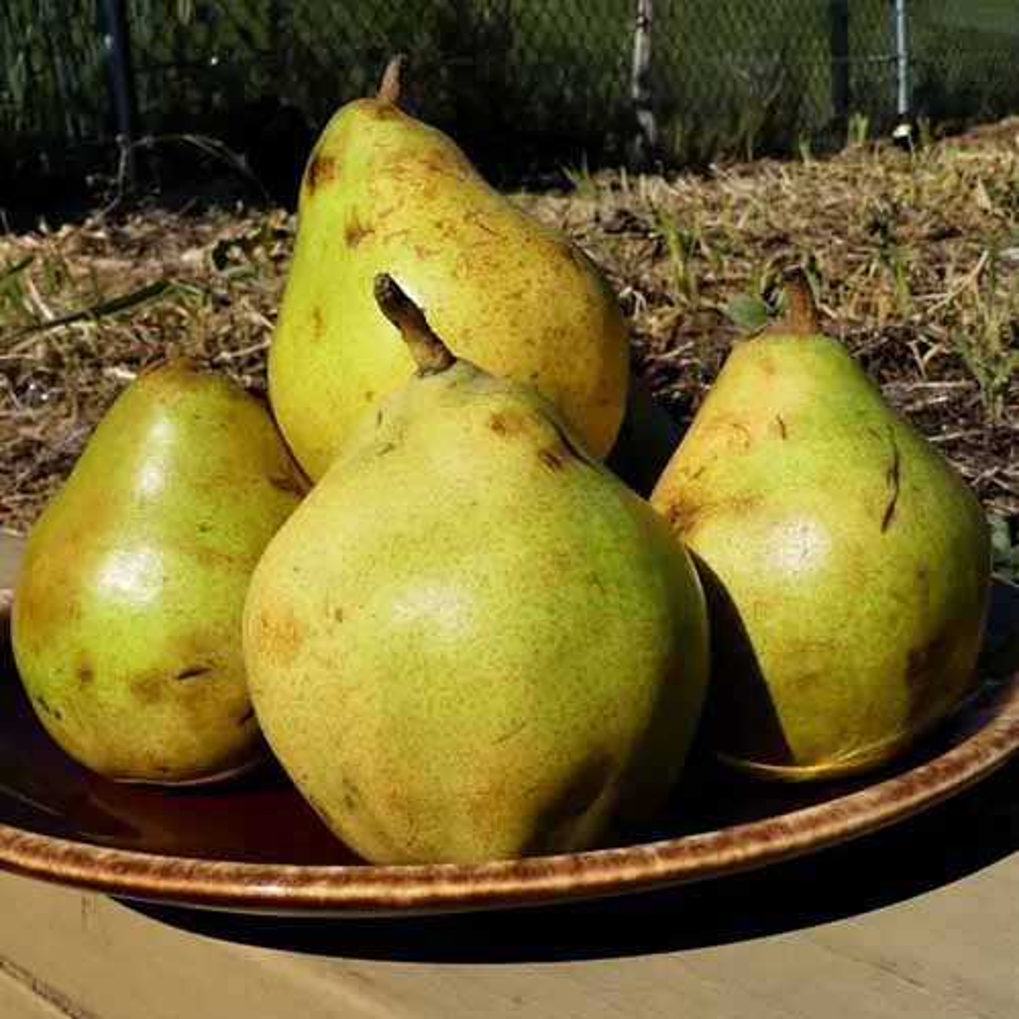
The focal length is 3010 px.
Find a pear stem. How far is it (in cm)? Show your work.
Position in the image: (412, 327)
Opposite edges: (378, 276), (443, 369)
Apparent size = √((443 - 378)² + (369 - 276)²) = 113 px
Actual size ≈ 2.0 cm
Distance = focal length · actual size / apparent size = 3010 · 2.0 / 113 = 53.3 cm
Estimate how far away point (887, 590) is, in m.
0.536
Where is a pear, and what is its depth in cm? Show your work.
Position in the image: (473, 630)
Opposite edges: (392, 280), (526, 854)
Apparent size = √((526 - 392)² + (854 - 280)²) = 589 px
Actual size ≈ 9.8 cm
Distance = focal length · actual size / apparent size = 3010 · 9.8 / 589 = 50.1 cm
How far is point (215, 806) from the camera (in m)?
0.570
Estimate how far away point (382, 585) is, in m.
0.496
